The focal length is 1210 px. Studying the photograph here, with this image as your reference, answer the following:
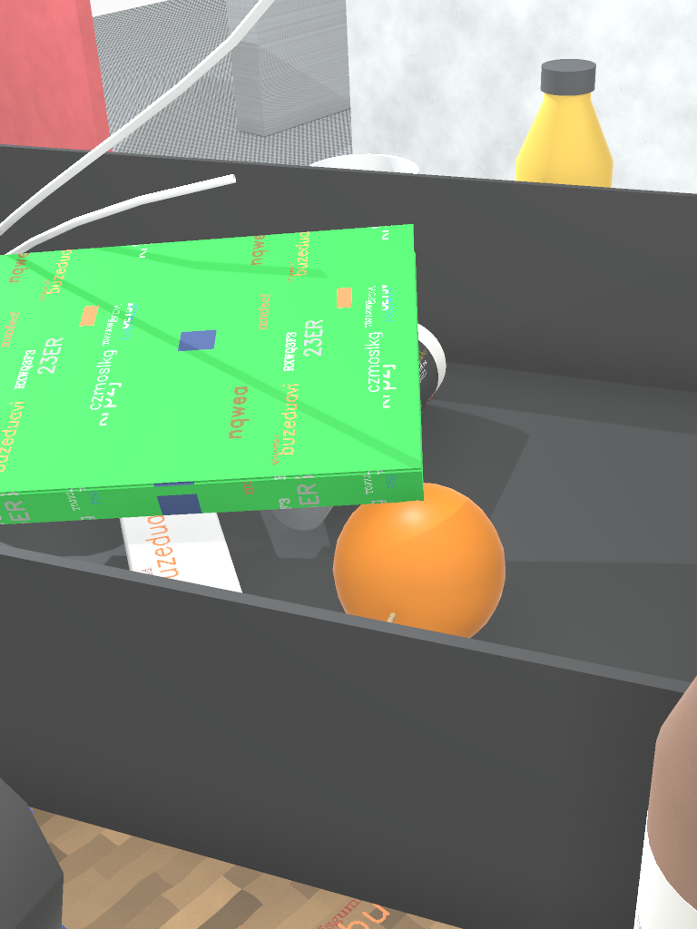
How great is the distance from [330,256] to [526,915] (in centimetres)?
31.9

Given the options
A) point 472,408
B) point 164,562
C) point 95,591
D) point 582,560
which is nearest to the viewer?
point 95,591

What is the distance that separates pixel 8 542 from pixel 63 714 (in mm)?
203

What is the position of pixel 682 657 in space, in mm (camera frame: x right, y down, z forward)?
(140, 81, 505)

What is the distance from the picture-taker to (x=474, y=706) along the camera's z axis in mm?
347

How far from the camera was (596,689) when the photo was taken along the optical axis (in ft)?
1.076

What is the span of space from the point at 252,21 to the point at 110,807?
298 millimetres

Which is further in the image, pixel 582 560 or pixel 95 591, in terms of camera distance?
pixel 582 560

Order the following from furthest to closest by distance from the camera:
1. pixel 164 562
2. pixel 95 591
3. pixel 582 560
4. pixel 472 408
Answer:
pixel 472 408, pixel 582 560, pixel 164 562, pixel 95 591

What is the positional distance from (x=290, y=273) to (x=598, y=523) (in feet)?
0.634

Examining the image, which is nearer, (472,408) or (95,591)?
(95,591)

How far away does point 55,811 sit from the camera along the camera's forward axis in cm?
45.0

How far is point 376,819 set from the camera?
387mm

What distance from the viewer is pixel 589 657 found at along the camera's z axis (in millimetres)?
508

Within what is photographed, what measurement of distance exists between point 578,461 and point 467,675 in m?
0.320

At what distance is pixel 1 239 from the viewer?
828 mm

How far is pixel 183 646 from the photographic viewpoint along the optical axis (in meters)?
0.379

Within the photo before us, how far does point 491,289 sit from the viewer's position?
2.348 feet

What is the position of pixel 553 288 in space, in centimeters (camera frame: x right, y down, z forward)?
(11.9, -10.2, 70.1)

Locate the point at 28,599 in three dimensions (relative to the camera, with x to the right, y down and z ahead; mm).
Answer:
(-105, 44, 394)

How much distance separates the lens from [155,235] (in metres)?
0.781

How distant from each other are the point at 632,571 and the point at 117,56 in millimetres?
4838
